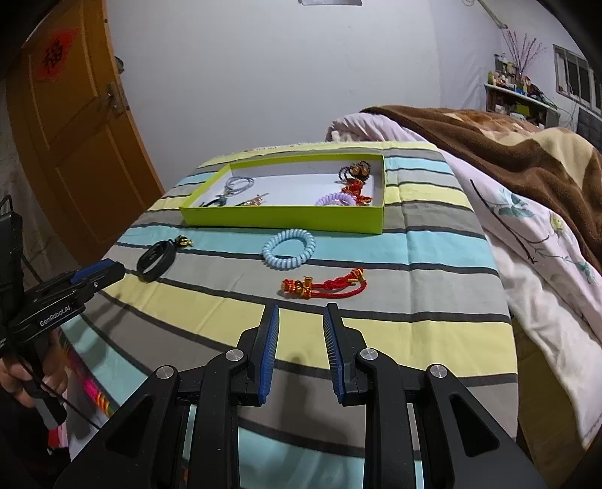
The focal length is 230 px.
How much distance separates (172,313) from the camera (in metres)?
0.206

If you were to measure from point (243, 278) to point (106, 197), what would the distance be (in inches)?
50.26

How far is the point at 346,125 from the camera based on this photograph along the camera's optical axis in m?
0.675

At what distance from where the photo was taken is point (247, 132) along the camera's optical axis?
1.241 meters

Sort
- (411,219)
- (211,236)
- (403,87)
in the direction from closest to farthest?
(411,219) → (211,236) → (403,87)

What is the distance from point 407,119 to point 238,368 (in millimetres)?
737

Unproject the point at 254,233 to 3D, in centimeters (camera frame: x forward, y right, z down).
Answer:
(27.6, -5.4, -2.4)

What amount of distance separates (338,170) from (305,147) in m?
0.168

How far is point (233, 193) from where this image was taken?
367 millimetres

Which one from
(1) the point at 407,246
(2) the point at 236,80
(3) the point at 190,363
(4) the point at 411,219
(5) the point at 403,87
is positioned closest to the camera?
(3) the point at 190,363

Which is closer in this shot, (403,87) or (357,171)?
(357,171)

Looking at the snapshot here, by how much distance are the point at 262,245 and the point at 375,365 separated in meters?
0.205

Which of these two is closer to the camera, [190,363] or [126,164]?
[190,363]

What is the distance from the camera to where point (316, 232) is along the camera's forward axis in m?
0.252

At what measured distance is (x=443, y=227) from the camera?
0.708ft

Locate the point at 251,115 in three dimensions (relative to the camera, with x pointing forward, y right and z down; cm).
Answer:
(117.5, -28.6, -81.2)

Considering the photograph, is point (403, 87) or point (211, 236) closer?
point (211, 236)

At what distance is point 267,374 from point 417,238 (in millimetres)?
200

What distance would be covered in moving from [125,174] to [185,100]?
0.547 meters

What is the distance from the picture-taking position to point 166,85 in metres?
0.903

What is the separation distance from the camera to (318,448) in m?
0.104

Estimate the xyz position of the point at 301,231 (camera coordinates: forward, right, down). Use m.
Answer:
(0.247, 0.002, -0.023)

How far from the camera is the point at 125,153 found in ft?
2.652
